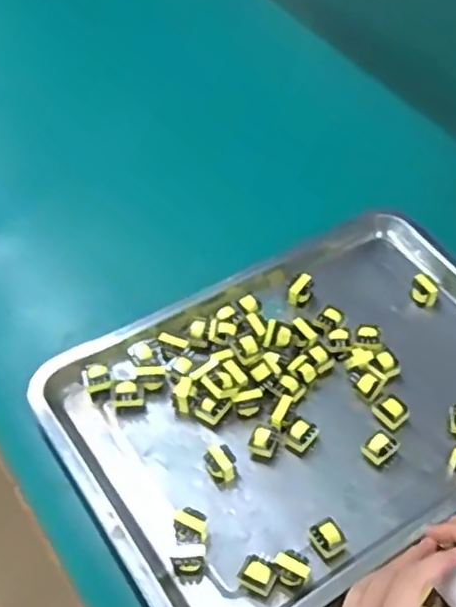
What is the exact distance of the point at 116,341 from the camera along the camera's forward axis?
57.4 cm

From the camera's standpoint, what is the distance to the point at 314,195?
3.421ft

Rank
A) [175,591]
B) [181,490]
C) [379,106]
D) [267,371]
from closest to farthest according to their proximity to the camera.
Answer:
[175,591] < [181,490] < [267,371] < [379,106]

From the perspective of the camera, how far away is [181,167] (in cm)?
94.5

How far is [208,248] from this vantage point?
0.970 meters

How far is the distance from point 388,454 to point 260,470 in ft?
0.335

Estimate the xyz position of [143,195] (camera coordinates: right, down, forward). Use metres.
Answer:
(-0.107, -0.135, 0.915)

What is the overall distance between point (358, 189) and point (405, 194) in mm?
97

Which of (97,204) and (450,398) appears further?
(97,204)

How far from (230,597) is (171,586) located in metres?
0.044

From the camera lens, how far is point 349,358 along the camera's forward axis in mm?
548

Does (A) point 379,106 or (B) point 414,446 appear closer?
(B) point 414,446

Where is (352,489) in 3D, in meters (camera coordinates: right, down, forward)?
(0.096, 0.143, 0.485)

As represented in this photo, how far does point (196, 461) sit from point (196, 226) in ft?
1.660

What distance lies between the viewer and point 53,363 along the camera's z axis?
0.559 m

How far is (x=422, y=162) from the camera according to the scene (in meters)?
1.105

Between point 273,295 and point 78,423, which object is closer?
point 78,423

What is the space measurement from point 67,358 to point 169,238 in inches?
15.49

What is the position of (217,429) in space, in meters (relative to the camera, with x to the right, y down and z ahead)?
(-0.009, 0.104, 0.533)

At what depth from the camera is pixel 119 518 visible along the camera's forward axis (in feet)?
1.500

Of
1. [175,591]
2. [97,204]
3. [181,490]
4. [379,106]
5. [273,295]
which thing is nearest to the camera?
[175,591]

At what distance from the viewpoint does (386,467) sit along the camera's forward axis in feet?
1.619

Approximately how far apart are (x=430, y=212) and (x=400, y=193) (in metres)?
0.075
